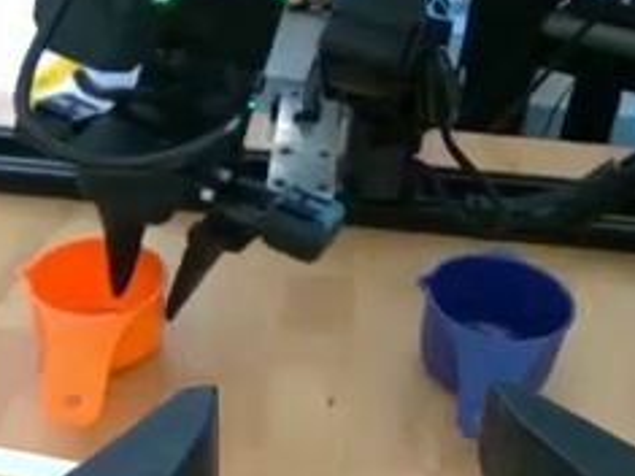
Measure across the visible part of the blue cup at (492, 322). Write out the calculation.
Real span ≈ 9.3 cm
Opposite edges: (427, 372), (552, 278)
Apparent span = sqrt((552 - 427)^2 + (372 - 278)^2) = 156 px
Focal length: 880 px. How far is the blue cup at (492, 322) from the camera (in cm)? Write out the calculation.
Distance from the camera = focal length * real span / apparent span = 880 * 9.3 / 156 = 52.5 cm
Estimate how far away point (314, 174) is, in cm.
67.1
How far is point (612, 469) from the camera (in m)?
0.080
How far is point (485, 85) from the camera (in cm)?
94.5
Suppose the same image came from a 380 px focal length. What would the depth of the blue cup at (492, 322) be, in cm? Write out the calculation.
Distance from the camera = focal length * real span / apparent span = 380 * 9.3 / 156 = 22.7 cm
